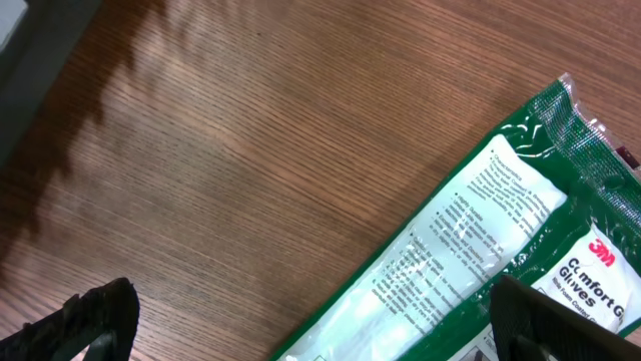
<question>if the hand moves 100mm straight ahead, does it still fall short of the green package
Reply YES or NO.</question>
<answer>NO</answer>
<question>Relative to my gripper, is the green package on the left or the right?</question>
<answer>Right, that's it.</answer>
